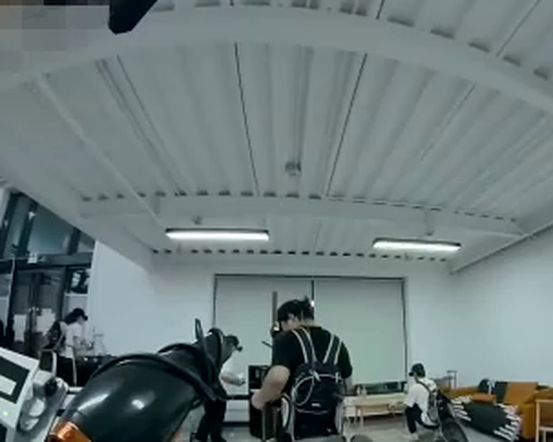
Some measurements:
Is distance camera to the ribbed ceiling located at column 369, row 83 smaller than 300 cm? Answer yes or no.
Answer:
Yes.
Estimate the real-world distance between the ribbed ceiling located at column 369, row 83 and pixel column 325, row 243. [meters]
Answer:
Straight line: 2.948 m.
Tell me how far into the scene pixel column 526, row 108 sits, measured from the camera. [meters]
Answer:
1.505 m or so.
